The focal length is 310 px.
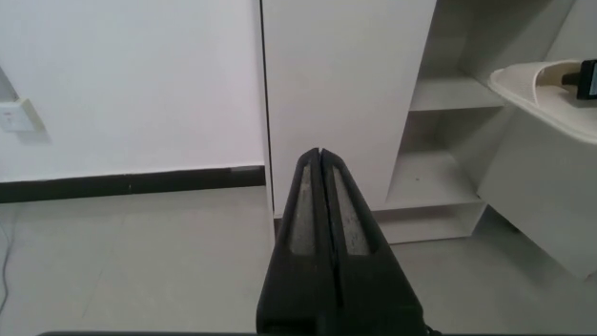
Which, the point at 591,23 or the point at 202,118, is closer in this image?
the point at 591,23

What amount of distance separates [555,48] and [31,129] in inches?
36.65

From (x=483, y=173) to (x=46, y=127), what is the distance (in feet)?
2.94

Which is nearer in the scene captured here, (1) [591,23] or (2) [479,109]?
(1) [591,23]

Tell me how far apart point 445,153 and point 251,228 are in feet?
1.56

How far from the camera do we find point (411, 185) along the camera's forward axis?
25.29 inches

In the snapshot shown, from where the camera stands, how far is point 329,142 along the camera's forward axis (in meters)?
0.48

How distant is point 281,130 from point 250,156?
0.999 feet

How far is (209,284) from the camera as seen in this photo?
23.34 inches

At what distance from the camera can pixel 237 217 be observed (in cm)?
70.9

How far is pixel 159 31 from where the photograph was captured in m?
0.57

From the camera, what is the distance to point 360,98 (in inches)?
17.45

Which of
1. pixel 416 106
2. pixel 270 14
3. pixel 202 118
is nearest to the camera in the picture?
pixel 270 14

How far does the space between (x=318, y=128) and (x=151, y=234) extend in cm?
45.8

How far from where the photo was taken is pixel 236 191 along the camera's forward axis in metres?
0.76

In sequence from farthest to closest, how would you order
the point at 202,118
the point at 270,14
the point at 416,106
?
the point at 202,118, the point at 416,106, the point at 270,14

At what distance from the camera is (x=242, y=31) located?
58.3cm

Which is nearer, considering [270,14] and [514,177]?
[270,14]

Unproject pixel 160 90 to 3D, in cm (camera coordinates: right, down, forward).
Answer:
(-28.1, -15.8, 62.4)

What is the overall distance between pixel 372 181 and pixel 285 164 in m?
0.16

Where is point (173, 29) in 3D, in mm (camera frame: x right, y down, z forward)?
(-232, -256, 567)

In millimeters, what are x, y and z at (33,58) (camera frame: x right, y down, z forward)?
(-491, -203, 561)

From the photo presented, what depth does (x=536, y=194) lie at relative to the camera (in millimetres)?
507
